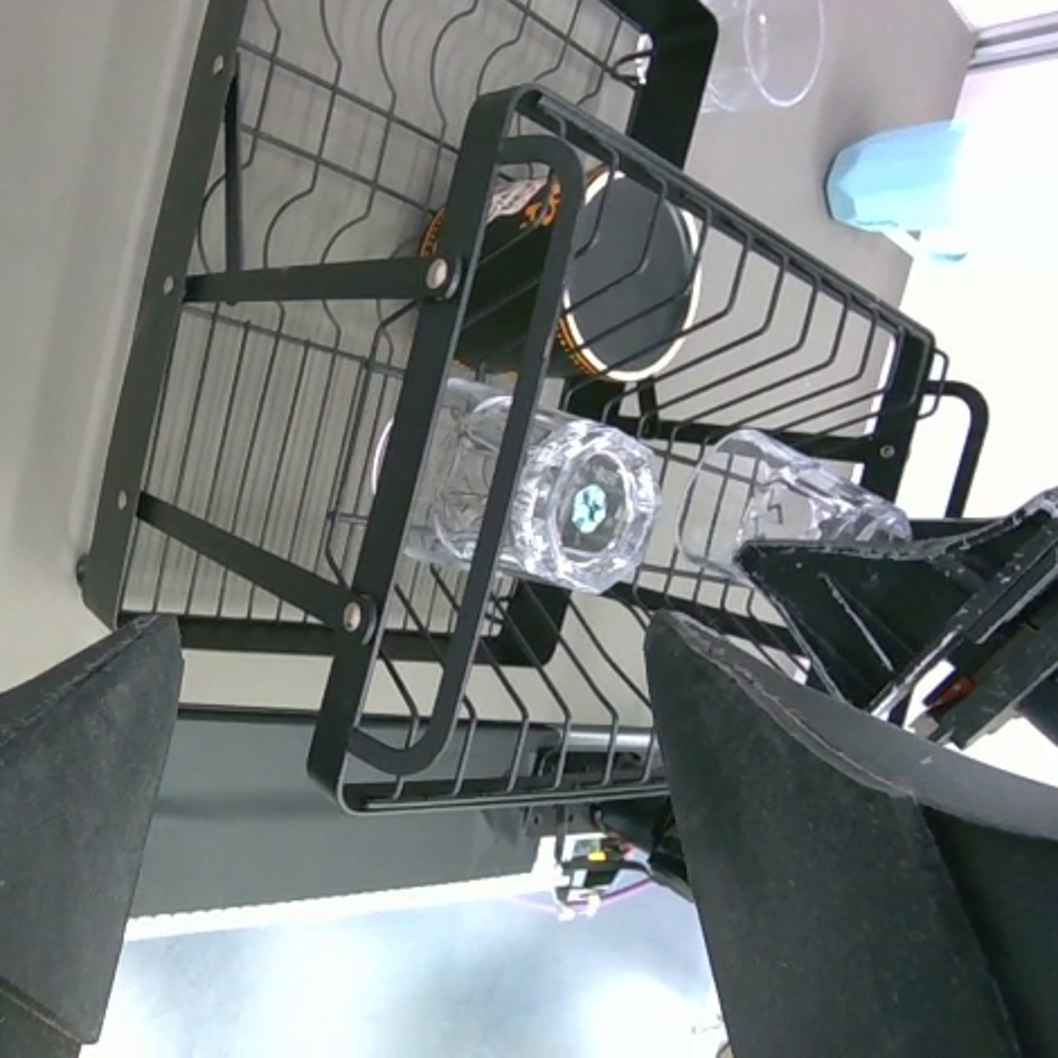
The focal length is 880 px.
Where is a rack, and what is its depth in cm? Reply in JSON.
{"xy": [361, 111], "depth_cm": 45.8}
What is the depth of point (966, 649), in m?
0.272
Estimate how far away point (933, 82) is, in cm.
81.4
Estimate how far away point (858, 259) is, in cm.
79.3
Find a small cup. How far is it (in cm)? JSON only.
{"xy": [757, 489], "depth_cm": 35.1}
